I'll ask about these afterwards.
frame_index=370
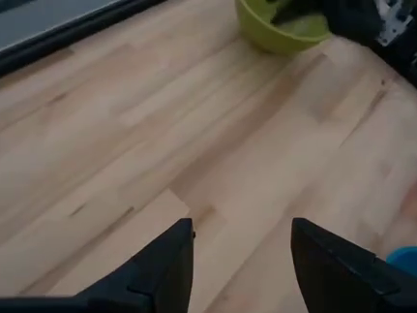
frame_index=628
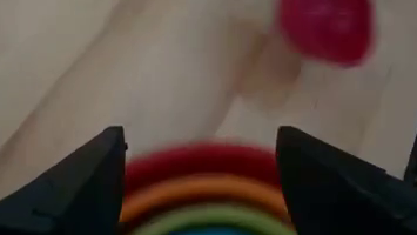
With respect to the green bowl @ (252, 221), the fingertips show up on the left side of the frame.
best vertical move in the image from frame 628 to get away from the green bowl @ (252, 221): up
